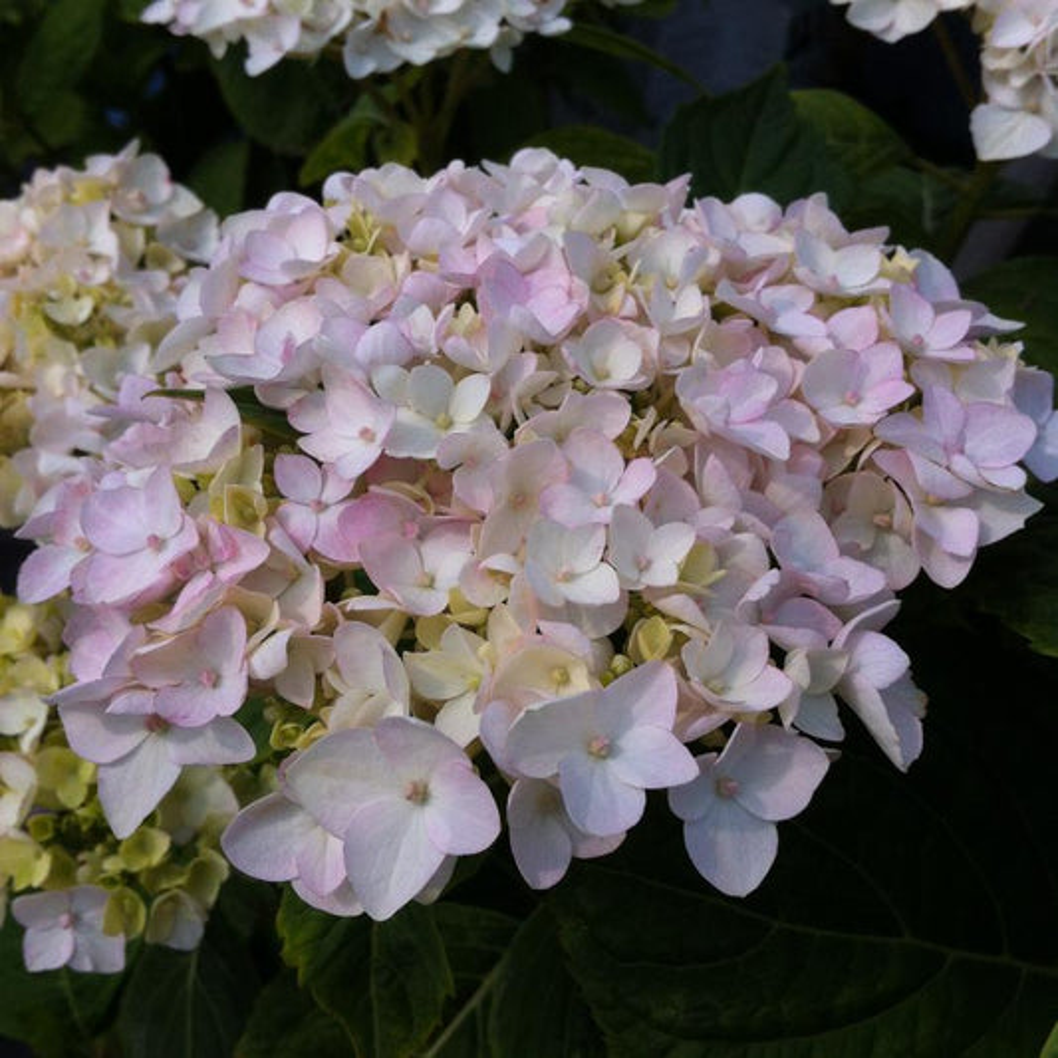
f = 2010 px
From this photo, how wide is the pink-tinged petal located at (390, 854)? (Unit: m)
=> Approximately 0.021 m
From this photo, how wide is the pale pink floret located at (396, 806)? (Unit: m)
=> Approximately 0.033 m
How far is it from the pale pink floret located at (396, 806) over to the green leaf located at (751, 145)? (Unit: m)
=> Approximately 0.279 m
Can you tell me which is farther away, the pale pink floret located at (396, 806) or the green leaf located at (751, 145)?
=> The green leaf
